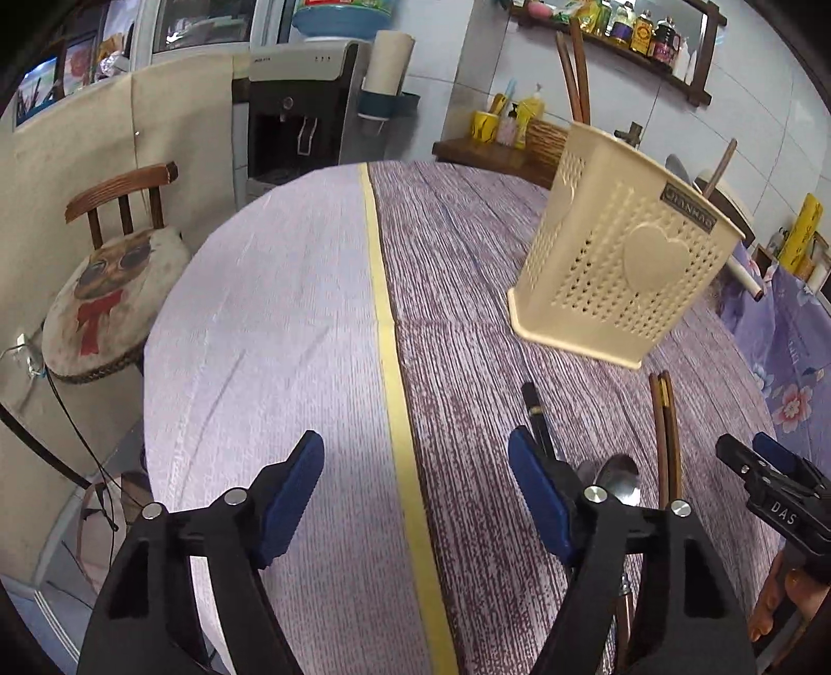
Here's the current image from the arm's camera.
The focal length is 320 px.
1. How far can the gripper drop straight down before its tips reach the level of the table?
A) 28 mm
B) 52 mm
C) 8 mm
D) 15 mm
A
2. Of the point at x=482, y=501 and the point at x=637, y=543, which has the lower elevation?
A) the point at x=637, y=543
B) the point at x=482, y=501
B
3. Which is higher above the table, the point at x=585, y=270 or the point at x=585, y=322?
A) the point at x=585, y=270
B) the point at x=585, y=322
A
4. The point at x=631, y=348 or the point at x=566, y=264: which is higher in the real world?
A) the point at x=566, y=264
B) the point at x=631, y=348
A
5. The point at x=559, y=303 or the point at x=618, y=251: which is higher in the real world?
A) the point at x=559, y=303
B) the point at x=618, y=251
B
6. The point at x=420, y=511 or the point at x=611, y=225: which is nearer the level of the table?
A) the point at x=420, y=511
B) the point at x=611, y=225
A
